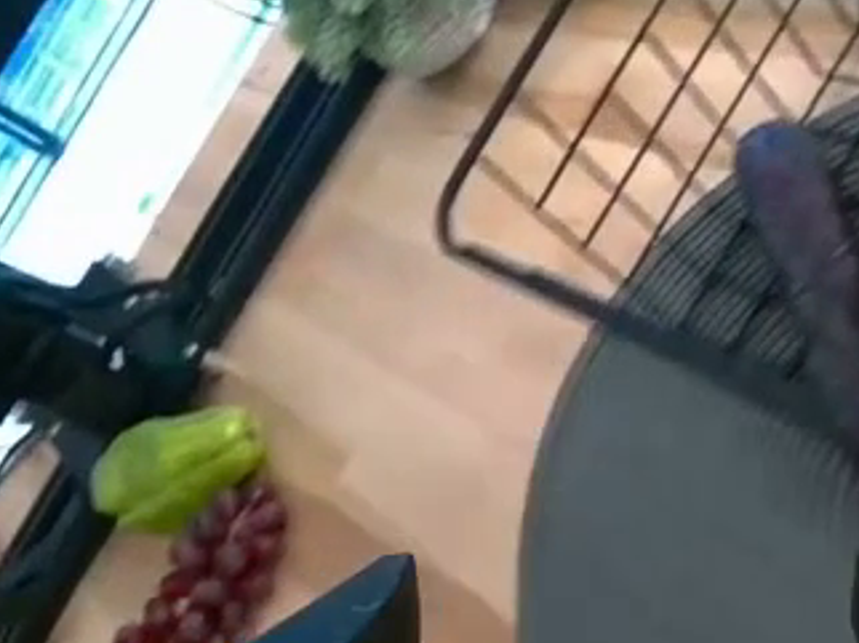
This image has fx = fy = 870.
If the end effector wanted to touch the basket located at (761, 38), how should it shift along each of its own axes? Use cm. Answer: 8.5 right, 9.0 up, 36.0 forward
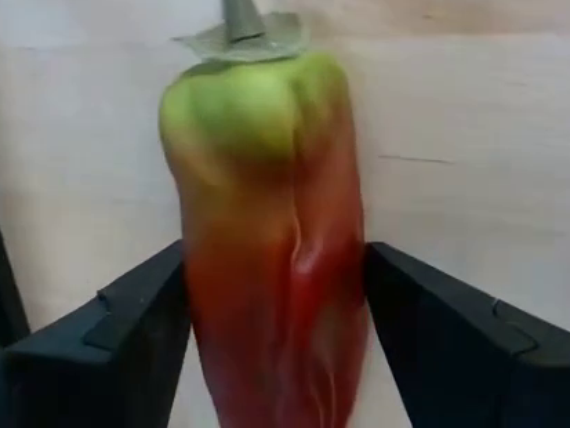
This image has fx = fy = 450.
If the end effector wanted to touch the pepper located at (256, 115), how should it shift along each of its own axes? Use cm. Answer: 0.9 left, 3.9 up, 1.7 back
